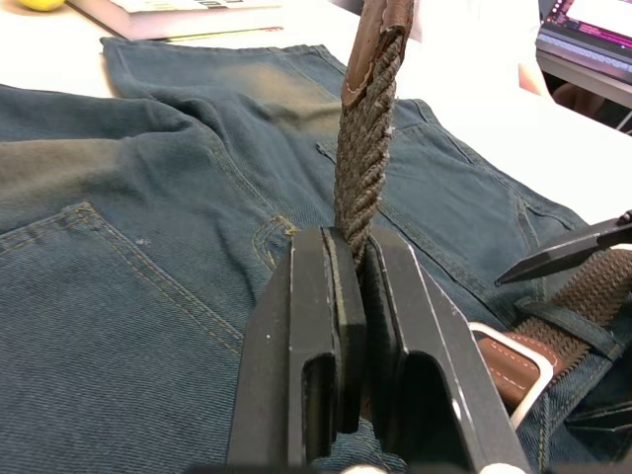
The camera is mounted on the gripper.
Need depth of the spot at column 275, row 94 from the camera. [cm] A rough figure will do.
Around 42cm
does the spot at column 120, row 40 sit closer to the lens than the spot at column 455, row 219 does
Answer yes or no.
No
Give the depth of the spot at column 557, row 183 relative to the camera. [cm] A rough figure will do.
Around 42cm
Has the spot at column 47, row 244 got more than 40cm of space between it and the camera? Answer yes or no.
No
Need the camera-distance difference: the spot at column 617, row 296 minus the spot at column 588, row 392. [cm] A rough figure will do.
Around 4cm
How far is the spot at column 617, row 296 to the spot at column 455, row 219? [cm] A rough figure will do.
Around 12cm
